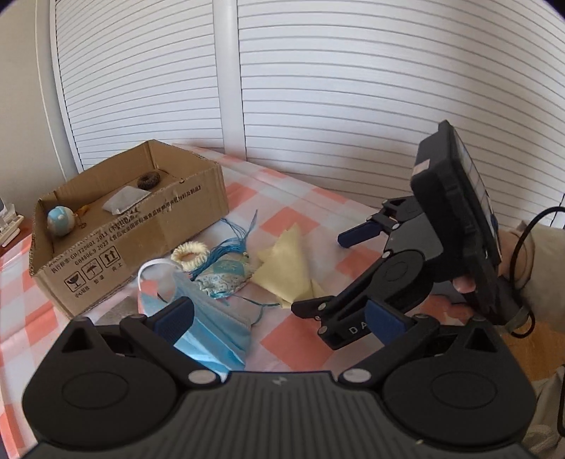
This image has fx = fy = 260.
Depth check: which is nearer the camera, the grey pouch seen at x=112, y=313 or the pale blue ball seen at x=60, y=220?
The grey pouch.
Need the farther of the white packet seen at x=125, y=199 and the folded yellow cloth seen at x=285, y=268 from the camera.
The white packet.
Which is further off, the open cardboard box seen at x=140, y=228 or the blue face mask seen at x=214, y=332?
The open cardboard box.
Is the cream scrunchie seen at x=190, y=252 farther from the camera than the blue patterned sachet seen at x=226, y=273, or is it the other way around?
The cream scrunchie.
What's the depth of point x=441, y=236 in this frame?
128 mm.
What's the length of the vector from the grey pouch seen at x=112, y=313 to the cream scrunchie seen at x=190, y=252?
117 mm.
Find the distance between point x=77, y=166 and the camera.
804 mm.
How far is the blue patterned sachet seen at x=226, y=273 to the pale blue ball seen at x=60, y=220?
282 mm.
